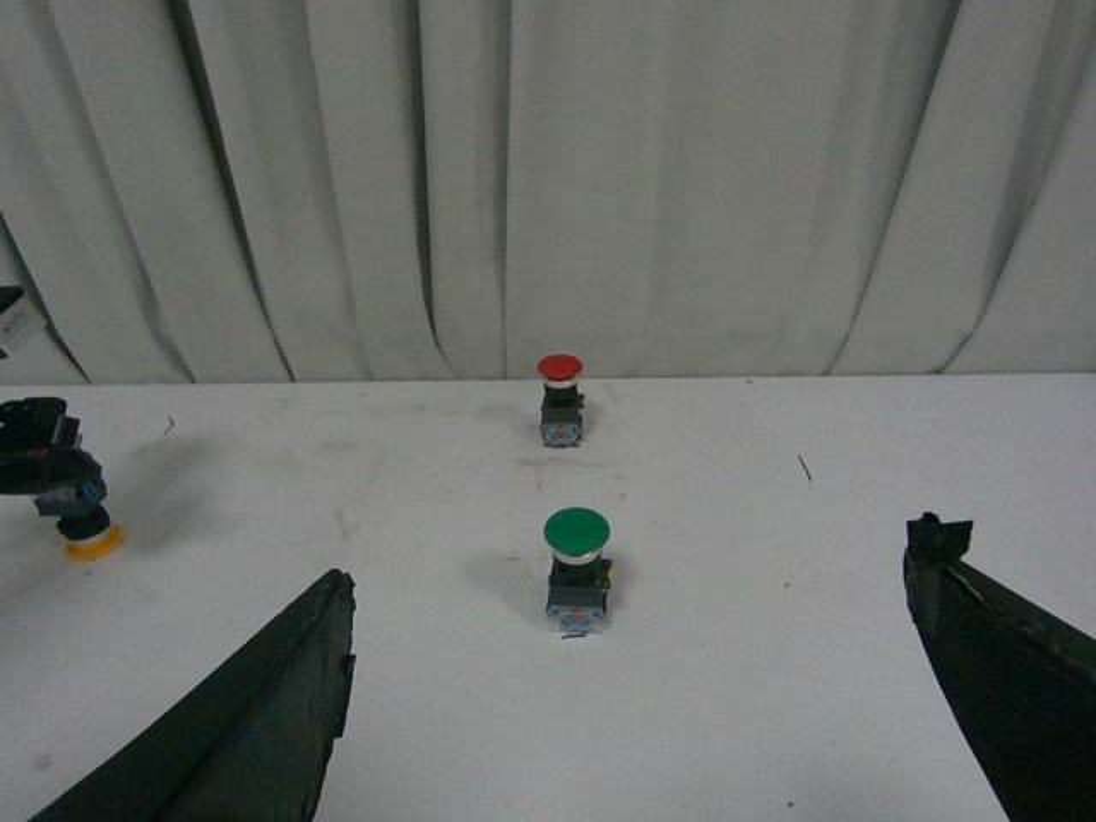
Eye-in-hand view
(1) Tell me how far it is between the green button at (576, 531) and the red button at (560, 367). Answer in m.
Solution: about 0.212 metres
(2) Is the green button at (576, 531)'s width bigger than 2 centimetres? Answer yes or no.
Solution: yes
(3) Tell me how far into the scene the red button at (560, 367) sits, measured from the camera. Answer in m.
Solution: about 0.577 metres
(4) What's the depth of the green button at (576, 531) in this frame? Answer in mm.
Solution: about 395 millimetres
